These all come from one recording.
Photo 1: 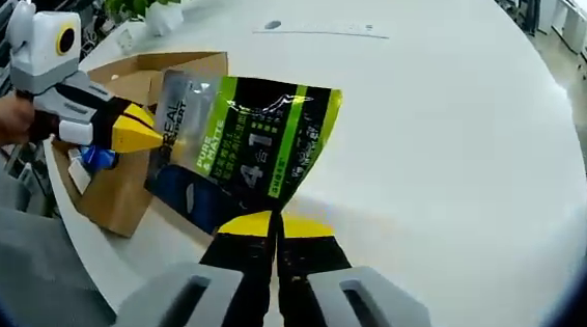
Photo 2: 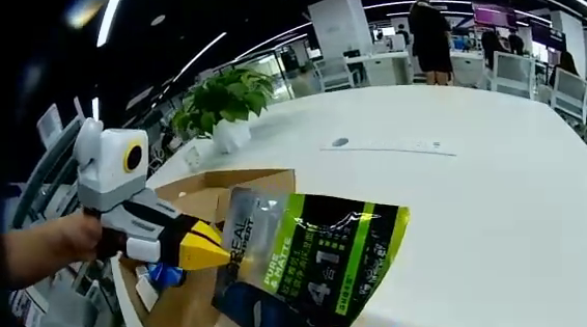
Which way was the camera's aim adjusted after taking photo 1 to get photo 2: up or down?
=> up
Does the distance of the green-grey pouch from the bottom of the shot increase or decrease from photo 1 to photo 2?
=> decrease
